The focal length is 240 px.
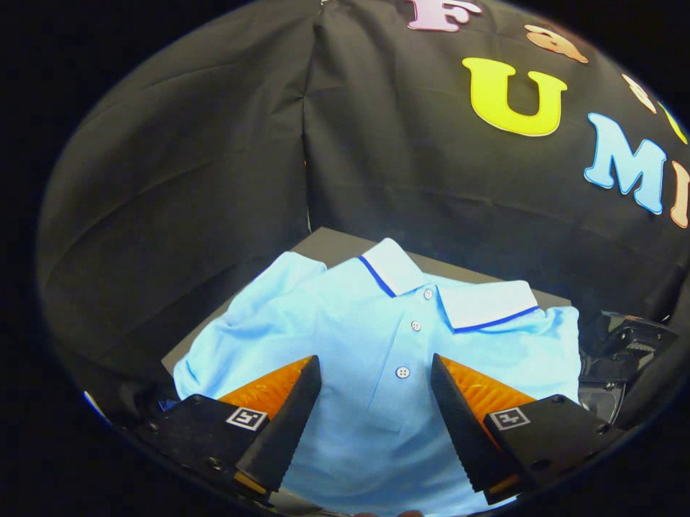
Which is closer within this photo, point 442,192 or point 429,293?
point 429,293

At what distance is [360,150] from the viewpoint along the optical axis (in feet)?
2.09

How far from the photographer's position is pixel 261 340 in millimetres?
175

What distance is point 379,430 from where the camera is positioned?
11.4 cm

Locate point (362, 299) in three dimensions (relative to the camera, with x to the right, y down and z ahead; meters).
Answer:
(0.014, 0.040, 0.195)

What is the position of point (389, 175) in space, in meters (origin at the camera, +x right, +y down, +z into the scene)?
(0.128, -0.290, 0.663)

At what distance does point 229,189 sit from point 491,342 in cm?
69.8

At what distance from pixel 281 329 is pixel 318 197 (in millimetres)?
662

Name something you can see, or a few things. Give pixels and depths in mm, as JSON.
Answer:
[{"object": "worktop", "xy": [339, 244], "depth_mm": 327}]

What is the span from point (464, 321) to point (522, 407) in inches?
4.86

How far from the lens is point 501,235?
2.032 ft

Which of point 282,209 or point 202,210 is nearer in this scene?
point 202,210

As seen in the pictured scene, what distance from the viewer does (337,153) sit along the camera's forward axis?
0.66 m

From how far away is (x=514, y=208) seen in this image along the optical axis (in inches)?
21.93

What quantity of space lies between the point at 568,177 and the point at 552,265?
345 millimetres

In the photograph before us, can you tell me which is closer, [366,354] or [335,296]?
[366,354]

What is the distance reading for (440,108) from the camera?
0.49 meters

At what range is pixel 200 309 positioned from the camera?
0.67 meters
